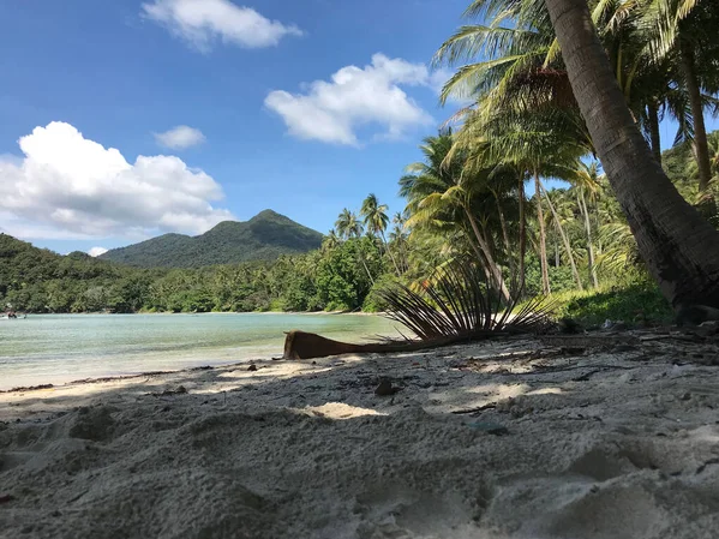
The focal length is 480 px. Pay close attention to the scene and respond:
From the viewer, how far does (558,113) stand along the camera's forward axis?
39.9 feet

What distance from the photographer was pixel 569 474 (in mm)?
1297

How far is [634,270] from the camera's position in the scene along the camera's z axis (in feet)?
38.6

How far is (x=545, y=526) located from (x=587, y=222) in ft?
104

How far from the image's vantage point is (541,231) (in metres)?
20.6

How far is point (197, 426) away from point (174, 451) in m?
0.23

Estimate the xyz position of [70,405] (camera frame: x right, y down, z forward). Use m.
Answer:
(-2.09, 0.98, 3.45)

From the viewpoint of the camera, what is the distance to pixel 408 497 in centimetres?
125

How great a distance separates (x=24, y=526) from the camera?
1061 mm

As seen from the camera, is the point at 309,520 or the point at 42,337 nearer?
the point at 309,520

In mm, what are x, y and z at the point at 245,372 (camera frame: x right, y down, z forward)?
(-1161, 1052, 4853)

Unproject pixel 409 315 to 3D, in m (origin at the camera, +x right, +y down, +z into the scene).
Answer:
(0.56, 0.51, 5.28)

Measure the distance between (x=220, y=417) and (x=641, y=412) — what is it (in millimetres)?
1618

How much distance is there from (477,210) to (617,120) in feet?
64.2

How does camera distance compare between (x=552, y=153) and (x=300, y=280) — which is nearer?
(x=552, y=153)

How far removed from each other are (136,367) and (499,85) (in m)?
9.77

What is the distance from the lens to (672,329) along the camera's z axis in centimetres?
425

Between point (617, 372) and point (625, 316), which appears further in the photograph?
point (625, 316)

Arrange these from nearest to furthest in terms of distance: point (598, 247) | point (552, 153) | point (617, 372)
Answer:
point (617, 372) → point (552, 153) → point (598, 247)

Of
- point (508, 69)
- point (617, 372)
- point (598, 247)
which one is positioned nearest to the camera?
point (617, 372)

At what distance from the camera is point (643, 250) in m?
4.89

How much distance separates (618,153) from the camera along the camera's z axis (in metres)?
5.02

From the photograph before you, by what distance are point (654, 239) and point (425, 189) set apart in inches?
772
